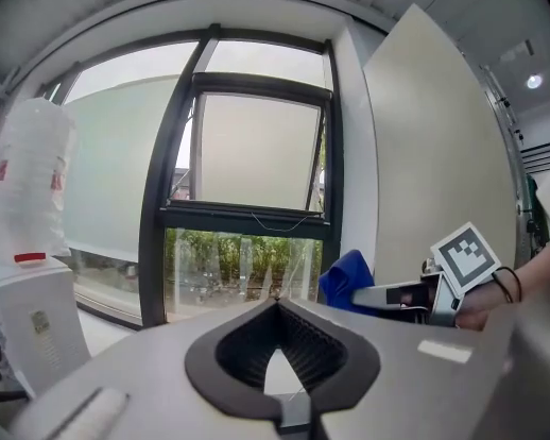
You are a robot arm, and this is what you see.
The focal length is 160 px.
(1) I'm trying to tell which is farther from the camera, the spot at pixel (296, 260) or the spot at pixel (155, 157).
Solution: The spot at pixel (296, 260).
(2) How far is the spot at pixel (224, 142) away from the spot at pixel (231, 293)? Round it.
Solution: ~0.92 metres.
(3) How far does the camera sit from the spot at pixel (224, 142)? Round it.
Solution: ~0.93 metres.
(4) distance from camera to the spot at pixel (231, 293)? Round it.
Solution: ~0.88 metres.
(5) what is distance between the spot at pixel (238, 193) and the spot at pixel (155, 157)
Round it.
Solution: ~0.50 metres.
